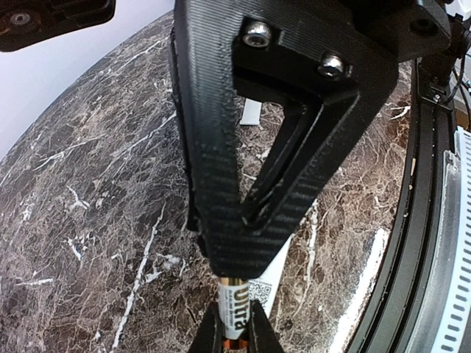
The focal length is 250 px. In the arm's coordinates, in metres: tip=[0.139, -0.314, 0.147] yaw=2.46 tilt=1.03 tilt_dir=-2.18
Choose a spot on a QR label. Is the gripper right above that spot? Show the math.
QR label: pixel (259, 290)
Spot straight below the gripper: (235, 311)
Gap right in the image ≈ 0.006 m
Gap up in the image ≈ 0.027 m
Image right, in the arm's axes = (cos(yaw), sin(yaw)) = (cos(2.46), sin(2.46)) = (-0.777, 0.630)
Image up, in the arm's axes = (-sin(yaw), cos(yaw)) = (-0.630, -0.777)
Move = gap right × image right + gap up × image up = 0.006 × (-0.777, 0.630) + 0.027 × (-0.630, -0.777) = (-0.022, -0.017) m
New position = tip + move = (0.139, -0.314) + (-0.022, -0.017) = (0.117, -0.331) m
Length of the move = √((-0.022)² + (-0.017)²) = 0.028 m
Lined up (within 0.02 m)? 0.028 ≥ 0.02, so no
